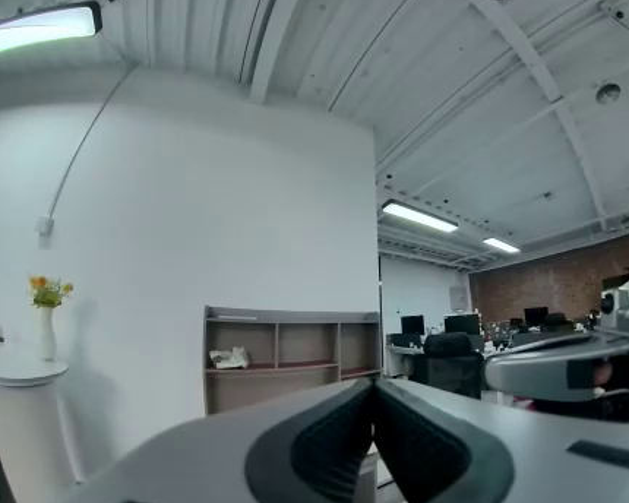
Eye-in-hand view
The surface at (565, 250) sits 274 cm from the camera.
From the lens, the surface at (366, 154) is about 168 cm away.
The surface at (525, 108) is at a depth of 114 cm.
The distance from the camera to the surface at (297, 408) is 7 cm.
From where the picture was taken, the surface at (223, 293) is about 108 cm away.
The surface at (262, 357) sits 104 cm from the camera.
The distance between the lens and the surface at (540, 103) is 102 cm.
